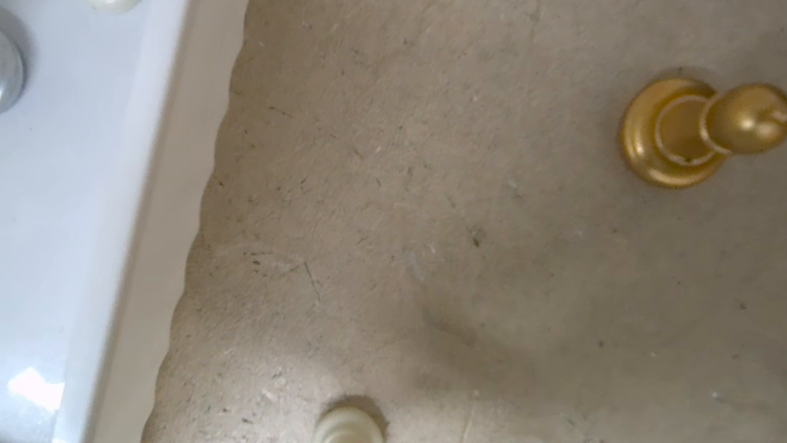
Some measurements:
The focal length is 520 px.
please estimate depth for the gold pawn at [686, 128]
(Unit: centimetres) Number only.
12.1
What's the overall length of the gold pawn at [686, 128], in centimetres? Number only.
3.5
